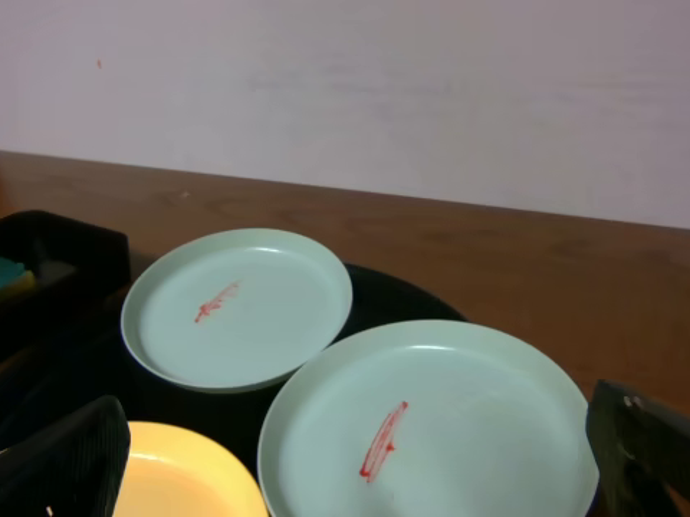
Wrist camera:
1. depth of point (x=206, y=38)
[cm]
63.3 cm
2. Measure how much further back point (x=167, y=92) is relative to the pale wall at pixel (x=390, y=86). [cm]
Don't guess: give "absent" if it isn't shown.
12.2 cm
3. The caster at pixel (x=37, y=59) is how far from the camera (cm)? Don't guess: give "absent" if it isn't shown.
absent
